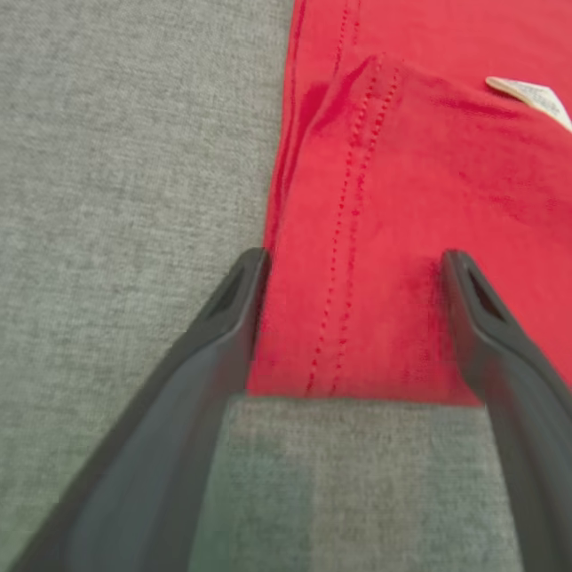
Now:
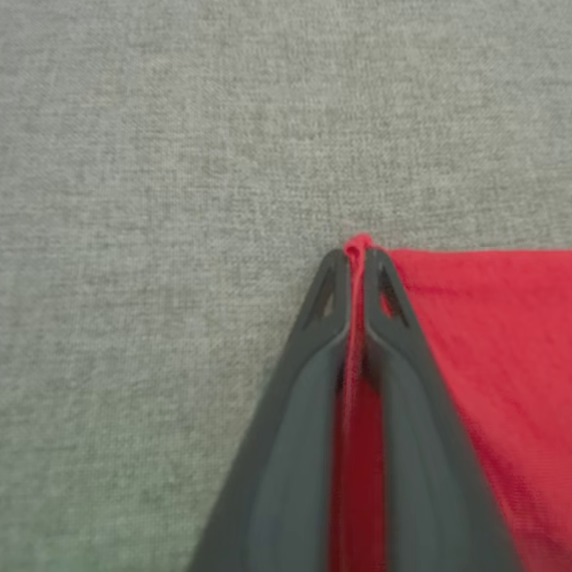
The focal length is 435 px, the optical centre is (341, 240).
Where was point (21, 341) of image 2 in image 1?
out of view
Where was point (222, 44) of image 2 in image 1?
out of view
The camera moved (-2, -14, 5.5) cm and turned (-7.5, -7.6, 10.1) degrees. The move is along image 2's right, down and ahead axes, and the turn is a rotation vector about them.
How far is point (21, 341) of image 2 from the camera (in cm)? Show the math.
Match in image 1: out of view, so can't triangulate
Depth ≈ 8.0 cm
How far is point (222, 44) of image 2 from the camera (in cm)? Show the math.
Match in image 1: out of view, so can't triangulate
Depth ≈ 11.0 cm
